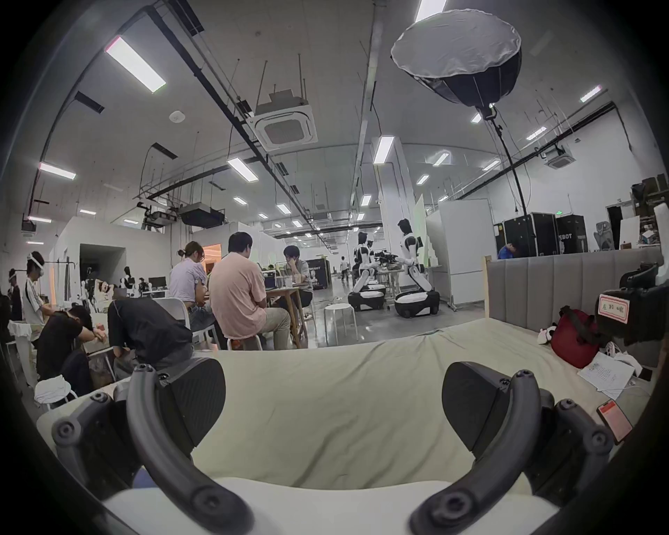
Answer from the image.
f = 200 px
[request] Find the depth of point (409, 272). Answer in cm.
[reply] 297.2 cm
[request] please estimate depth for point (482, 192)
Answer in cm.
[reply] 629.5 cm
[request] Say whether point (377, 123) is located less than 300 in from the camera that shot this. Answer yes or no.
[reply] yes
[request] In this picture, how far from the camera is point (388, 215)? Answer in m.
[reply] 5.861 m
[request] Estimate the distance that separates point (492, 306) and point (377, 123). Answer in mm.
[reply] 5901 mm
